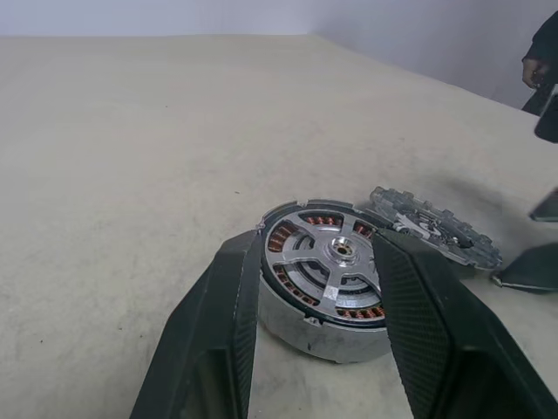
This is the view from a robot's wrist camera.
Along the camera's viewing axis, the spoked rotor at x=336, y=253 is 15.7 cm out.
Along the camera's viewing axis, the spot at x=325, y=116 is 38.1 cm out.
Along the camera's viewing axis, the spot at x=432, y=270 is 7.2 cm out.
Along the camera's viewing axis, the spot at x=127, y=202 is 21.5 cm out.
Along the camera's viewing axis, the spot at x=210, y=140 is 29.4 cm out.
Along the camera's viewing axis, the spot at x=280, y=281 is 14.0 cm out.
